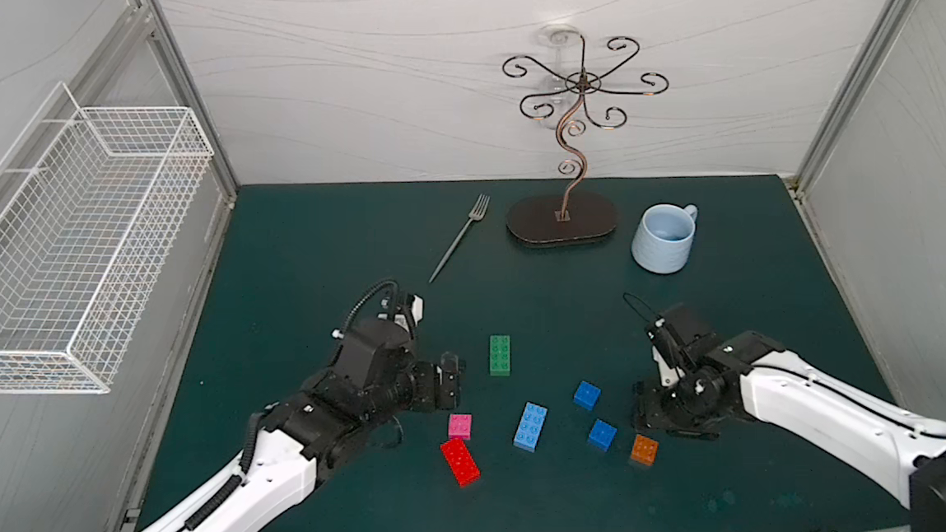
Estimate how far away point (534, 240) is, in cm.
113.5
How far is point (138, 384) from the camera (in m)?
0.947
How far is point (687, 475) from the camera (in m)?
0.863
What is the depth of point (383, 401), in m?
0.665
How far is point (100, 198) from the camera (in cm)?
76.9
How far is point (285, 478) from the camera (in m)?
0.525
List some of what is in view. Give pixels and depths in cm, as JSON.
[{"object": "blue square lego brick", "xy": [587, 394], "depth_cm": 92.6}, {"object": "silver metal fork", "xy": [480, 207], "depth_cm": 119.3}, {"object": "green long lego brick", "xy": [499, 345], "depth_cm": 98.4}, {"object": "white wire basket", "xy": [41, 285], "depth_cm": 68.8}, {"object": "brown metal mug tree", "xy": [549, 219], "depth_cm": 116.8}]
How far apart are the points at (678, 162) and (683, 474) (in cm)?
60.9
